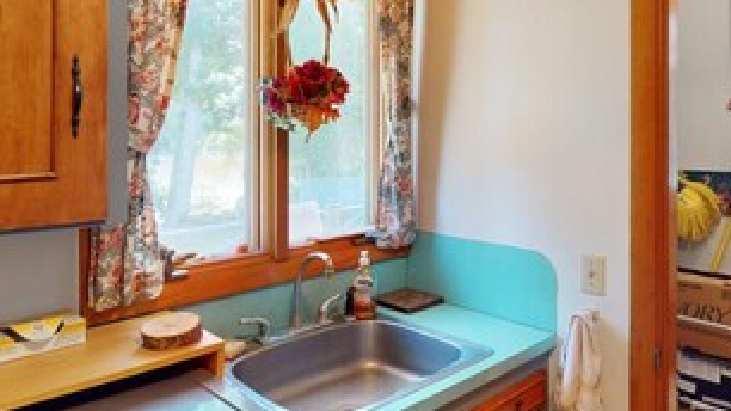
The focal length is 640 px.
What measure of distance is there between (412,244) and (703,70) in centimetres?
161

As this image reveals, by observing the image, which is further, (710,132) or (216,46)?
(710,132)

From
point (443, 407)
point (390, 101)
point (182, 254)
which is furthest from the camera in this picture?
point (390, 101)

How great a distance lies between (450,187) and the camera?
2.34 m

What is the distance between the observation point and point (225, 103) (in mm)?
2014

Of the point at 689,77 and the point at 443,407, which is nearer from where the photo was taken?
the point at 443,407

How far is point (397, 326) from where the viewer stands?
6.84 feet

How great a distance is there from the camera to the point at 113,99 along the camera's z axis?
48.8 inches

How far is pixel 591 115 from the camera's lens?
1907mm

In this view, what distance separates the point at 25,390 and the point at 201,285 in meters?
0.69

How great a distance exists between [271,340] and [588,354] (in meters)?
0.96

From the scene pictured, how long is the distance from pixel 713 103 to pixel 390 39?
157 centimetres

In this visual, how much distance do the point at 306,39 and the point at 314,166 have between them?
0.42 m

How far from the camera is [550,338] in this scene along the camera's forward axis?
1.98 metres

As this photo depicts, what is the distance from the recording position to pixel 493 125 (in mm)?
2184

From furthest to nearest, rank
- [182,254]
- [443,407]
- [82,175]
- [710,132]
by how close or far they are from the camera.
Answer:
[710,132] > [182,254] > [443,407] > [82,175]

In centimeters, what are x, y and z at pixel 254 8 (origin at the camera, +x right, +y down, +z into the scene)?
(-34, -61, 207)

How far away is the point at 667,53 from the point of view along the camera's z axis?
1.76 meters

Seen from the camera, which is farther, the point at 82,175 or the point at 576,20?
the point at 576,20

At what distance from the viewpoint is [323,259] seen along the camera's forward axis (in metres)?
2.05

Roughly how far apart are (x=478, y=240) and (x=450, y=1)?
2.83ft

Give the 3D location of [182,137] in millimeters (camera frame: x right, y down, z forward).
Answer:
(-527, -190, 1911)

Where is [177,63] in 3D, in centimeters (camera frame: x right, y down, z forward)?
(-51, -38, 183)
